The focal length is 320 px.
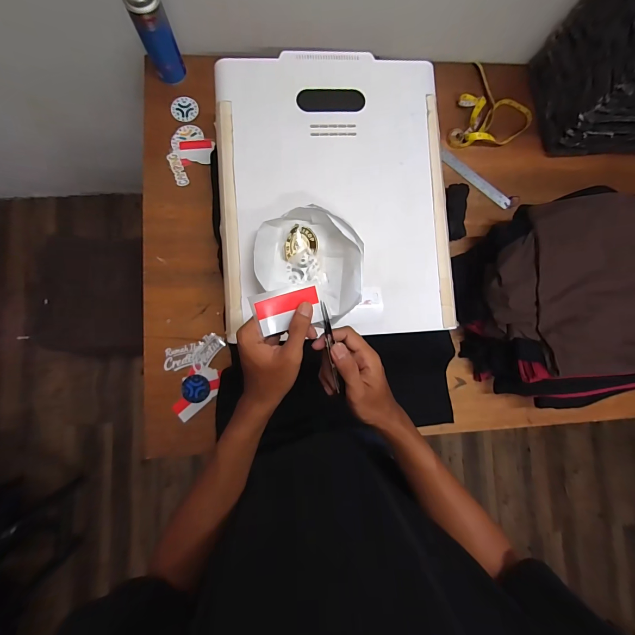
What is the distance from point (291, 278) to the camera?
21.19 inches

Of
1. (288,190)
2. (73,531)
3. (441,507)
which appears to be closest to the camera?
(441,507)

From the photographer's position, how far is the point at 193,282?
694 mm

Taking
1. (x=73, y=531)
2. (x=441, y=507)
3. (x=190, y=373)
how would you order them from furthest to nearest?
1. (x=73, y=531)
2. (x=190, y=373)
3. (x=441, y=507)

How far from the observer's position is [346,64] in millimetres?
574

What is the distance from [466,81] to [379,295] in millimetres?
652

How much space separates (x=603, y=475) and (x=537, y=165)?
1.64 metres

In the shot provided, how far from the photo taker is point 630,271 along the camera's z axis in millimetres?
666

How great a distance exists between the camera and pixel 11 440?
140.3 cm

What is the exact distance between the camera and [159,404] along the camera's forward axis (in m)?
0.69

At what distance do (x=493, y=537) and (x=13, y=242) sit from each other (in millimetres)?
1989

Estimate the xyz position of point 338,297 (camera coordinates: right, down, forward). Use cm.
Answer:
(3.6, -3.6, 54.2)

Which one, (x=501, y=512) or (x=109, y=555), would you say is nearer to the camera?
(x=109, y=555)

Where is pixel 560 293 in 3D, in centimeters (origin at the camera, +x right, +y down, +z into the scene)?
(45.5, -4.7, 60.1)

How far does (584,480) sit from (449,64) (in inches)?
75.01

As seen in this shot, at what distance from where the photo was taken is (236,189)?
0.55 meters

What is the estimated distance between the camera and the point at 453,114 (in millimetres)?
785

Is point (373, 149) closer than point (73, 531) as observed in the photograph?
Yes

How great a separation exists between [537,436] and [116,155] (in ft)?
7.96

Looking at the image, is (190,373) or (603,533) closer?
(190,373)

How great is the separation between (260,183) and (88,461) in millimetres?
1495

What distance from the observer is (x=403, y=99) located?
57.7 cm

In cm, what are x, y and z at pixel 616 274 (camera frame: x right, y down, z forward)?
(61.4, -9.0, 65.7)
